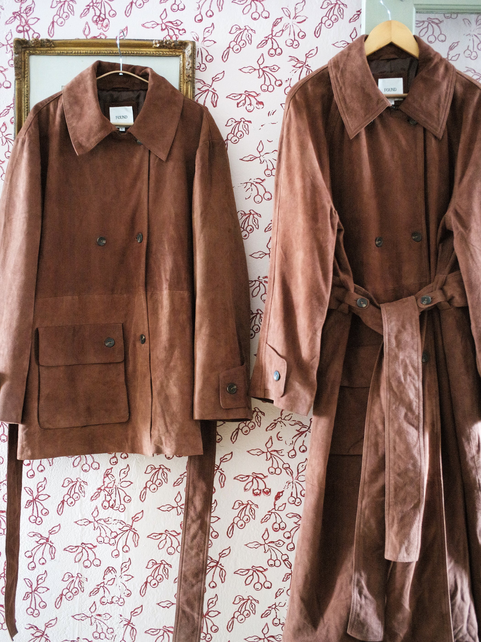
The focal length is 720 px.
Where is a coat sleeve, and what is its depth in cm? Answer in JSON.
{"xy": [298, 264], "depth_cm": 134.0}
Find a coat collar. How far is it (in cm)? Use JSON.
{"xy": [374, 102], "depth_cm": 136.2}
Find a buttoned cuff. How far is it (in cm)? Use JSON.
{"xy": [279, 384], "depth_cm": 132.2}
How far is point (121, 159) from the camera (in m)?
1.455
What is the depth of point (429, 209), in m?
1.376
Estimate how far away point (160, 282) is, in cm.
143.8
